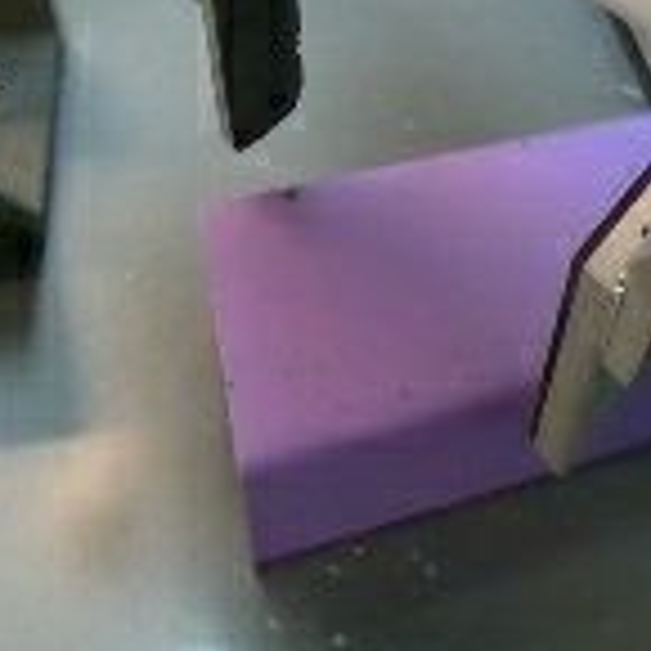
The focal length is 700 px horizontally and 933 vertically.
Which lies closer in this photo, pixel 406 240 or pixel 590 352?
pixel 590 352

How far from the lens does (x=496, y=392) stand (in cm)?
14.7

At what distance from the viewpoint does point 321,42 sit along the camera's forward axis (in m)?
0.265

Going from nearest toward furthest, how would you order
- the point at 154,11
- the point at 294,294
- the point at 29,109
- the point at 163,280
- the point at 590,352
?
the point at 590,352 → the point at 294,294 → the point at 163,280 → the point at 29,109 → the point at 154,11

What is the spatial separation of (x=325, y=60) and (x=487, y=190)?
105 mm

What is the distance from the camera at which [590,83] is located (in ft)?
0.835

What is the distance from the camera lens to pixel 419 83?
0.833 feet

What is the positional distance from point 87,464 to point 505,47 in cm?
18.7

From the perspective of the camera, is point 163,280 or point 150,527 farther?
point 163,280

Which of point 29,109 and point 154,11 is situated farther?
point 154,11

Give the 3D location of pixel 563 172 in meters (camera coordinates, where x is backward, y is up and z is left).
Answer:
(-0.179, 0.029, -0.061)

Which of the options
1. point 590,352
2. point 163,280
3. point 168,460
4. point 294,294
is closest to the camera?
point 590,352

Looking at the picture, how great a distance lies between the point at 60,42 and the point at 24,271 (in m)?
0.082

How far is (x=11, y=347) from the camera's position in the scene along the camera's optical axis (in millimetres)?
196

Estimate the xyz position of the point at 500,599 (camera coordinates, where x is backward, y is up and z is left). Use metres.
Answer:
(-0.160, -0.048, -0.041)

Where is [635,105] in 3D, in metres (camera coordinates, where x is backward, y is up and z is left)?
(-0.248, 0.059, -0.111)

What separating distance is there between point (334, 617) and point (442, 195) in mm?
81

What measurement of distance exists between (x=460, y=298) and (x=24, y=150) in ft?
0.477

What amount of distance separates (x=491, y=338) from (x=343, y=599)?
0.056 m

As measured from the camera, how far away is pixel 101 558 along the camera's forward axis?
166mm

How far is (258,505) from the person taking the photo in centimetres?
14.6

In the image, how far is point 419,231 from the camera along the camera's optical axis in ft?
0.551

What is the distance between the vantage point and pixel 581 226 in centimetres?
16.9
